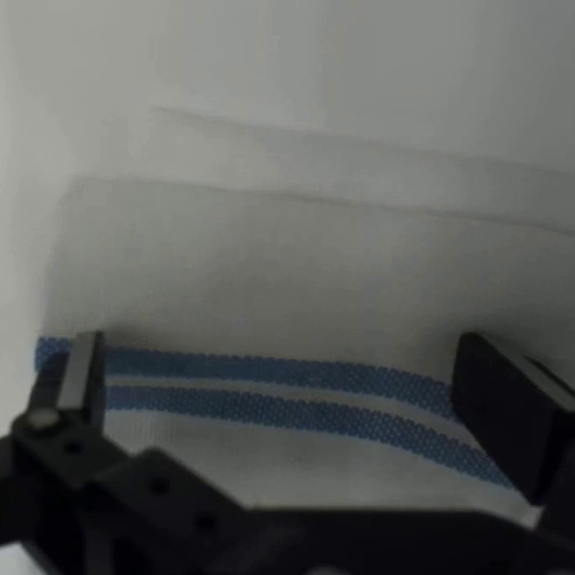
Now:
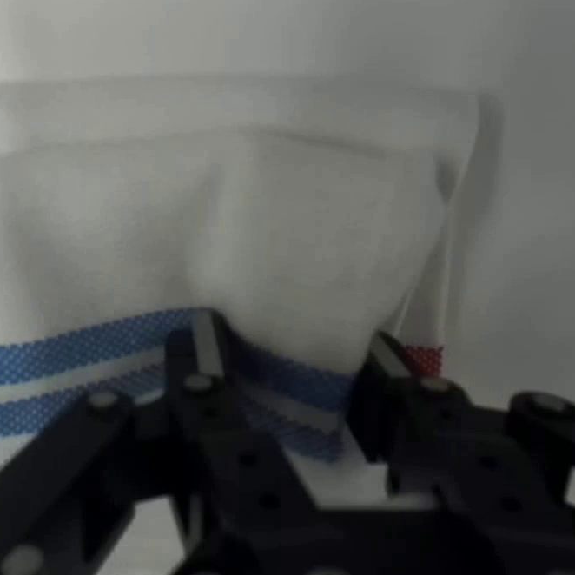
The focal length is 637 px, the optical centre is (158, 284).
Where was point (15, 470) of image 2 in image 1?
on the gripper
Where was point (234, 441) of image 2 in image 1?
on the gripper
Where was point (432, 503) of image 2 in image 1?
on the gripper
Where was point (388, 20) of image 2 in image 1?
out of view
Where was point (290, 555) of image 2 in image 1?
on the gripper
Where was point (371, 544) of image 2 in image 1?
on the gripper
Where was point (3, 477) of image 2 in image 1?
on the gripper
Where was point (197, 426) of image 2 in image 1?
on the gripper
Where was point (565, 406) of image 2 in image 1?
on the gripper
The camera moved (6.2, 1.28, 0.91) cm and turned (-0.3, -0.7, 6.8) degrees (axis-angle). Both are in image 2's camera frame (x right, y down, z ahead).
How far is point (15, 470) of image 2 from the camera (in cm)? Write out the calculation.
Same point in image 1: it moves with the camera, so can't triangulate
Depth by eye: about 10.0 cm
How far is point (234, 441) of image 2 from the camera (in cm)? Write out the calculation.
Same point in image 1: it moves with the camera, so can't triangulate
Depth by eye: about 10.2 cm
